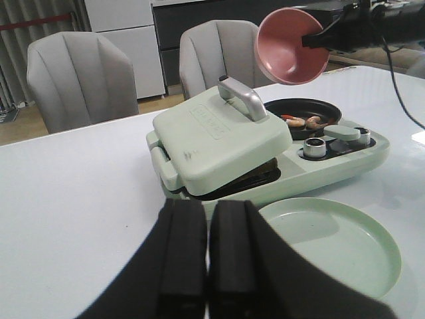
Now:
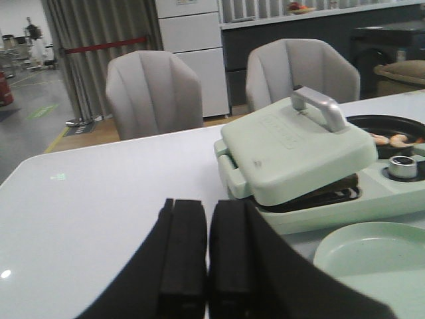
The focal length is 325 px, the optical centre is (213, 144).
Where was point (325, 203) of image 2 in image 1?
[249, 186]
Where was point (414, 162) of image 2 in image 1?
[323, 143]
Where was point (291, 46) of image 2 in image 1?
[221, 28]
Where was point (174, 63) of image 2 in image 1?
[102, 45]
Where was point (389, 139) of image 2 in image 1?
[306, 121]
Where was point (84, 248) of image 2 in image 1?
[16, 253]
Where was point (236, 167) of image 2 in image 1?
[168, 159]
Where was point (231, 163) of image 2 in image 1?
[164, 156]
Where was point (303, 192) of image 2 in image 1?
[229, 179]
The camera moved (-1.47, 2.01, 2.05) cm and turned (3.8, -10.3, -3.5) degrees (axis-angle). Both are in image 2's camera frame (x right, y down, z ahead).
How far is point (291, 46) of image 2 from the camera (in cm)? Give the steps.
Same point in image 1: (221, 28)
Lens distortion: small
With the camera's turn undone = (221, 28) rotated by (-3.8, 10.3, 3.5) degrees = (286, 52)
Disparity in y = 52 - 46 = 6 px, too small to triangulate
Depth ~ 144.0 cm
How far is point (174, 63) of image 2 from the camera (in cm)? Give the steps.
Same point in image 1: (102, 45)
Lens distortion: small
With the camera's turn undone = (102, 45) rotated by (-3.8, 10.3, 3.5) degrees = (171, 67)
Disparity in y = 67 - 63 = 4 px, too small to triangulate
Depth ~ 172.9 cm
